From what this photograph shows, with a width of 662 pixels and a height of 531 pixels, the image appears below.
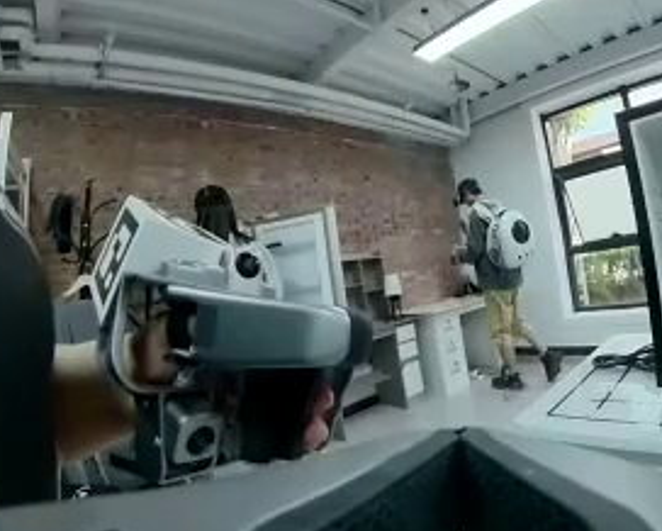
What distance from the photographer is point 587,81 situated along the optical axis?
2632mm

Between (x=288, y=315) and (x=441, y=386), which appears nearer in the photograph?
(x=288, y=315)

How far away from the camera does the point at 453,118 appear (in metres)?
3.77

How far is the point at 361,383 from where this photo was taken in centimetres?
302.1

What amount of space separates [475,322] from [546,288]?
89.3 cm

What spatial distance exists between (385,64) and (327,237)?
1.92m

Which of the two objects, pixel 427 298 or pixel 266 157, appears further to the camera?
pixel 427 298

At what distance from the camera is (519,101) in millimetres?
3179

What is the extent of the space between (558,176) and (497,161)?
688 millimetres

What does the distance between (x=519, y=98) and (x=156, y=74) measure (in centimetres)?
315.8

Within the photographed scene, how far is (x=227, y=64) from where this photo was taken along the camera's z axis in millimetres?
2857

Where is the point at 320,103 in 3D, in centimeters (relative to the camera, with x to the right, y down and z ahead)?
(-13.9, -129.5, 292.2)

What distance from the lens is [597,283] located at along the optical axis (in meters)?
2.79

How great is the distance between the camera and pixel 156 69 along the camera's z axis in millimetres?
2241

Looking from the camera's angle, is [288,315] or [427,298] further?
[427,298]

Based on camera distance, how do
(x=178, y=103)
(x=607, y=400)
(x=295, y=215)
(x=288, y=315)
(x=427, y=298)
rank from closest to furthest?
(x=288, y=315) < (x=607, y=400) < (x=295, y=215) < (x=178, y=103) < (x=427, y=298)

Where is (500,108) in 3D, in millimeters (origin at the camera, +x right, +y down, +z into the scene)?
(1672, -1680, 3365)

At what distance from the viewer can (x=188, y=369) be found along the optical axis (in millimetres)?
200

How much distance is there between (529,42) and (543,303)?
8.227ft

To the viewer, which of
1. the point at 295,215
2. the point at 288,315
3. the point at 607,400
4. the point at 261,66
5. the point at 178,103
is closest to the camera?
the point at 288,315

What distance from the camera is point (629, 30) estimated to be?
2.11 m

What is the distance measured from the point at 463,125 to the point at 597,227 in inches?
72.01

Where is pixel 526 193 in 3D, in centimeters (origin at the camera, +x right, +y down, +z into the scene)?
(192.3, -74.3, 327.8)
